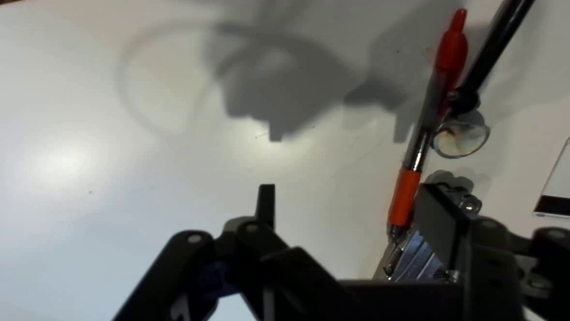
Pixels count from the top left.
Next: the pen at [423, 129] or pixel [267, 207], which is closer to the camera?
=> Pixel [267, 207].
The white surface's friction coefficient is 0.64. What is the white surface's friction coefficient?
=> The white surface's friction coefficient is 0.64.
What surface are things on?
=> A smooth white surface
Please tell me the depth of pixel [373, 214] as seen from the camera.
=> Roughly 24 centimeters.
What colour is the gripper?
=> The gripper is black.
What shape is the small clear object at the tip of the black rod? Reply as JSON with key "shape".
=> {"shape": "round"}
